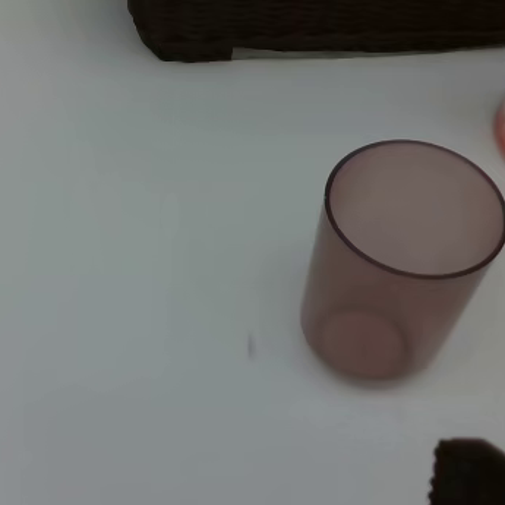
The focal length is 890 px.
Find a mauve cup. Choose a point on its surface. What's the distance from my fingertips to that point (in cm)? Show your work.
Where the fingertips would meet: pixel (183, 474), depth: about 12.4 cm
Mauve cup: pixel (412, 230), depth: about 37.6 cm
Forward = object depth - fingertip depth = 37.6 - 12.4 = 25.2 cm
Right of the fingertips: about 10.4 cm
Down from the fingertips: about -4.2 cm
Total distance = sqrt(forward^2 + right^2 + down^2) = sqrt(25.2^2 + 10.4^2 + (-4.2)^2) = 27.6 cm
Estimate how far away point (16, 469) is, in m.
0.379
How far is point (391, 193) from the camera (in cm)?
36.9
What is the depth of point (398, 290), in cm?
32.9
